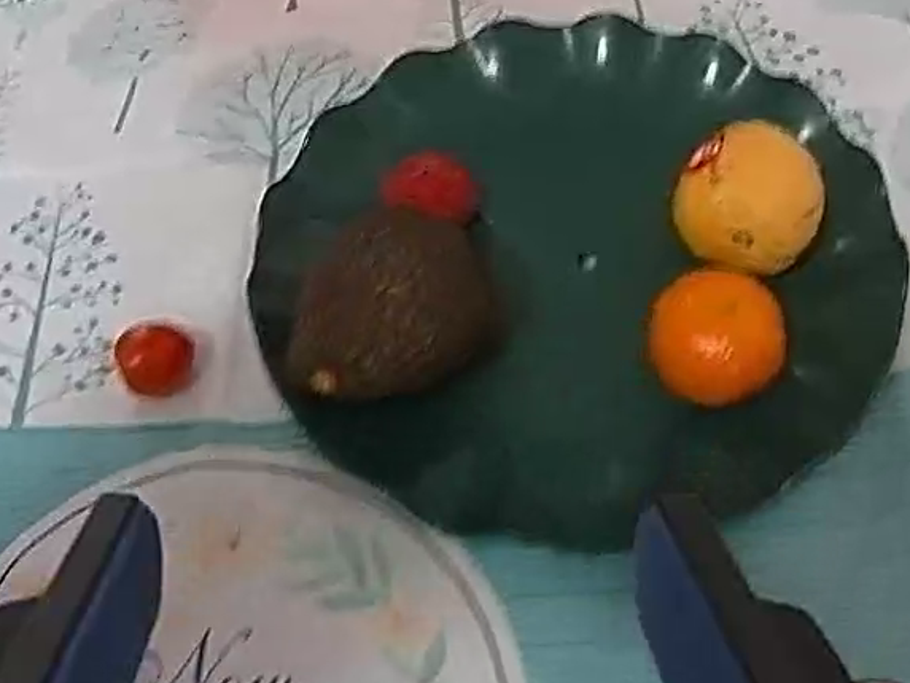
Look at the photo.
To get to the tomato at [158, 352] in this view, which way must the avocado slide, left or right? Answer: Left.
Pretend the robot grabs the yellow fruit at [751, 193] and brings it to the green leaf-shaped plate at [573, 129]. Does the gripper carry it left or right in the frame? Answer: Left.
Is the avocado narrow enough to fit in a gripper that opens to 10 centimeters? Answer yes or no. Answer: Yes.
Up or down: where is the orange at [715, 322] in the image relative to the green leaf-shaped plate at [573, 129]? Answer: Down.
Answer down or up: on screen, which way is the yellow fruit at [751, 193] from the tomato at [158, 352]? Answer: Up.
Which side of the image would the orange at [715, 322] move toward on its way to the green leaf-shaped plate at [573, 129], the left or the right? Answer: Left.
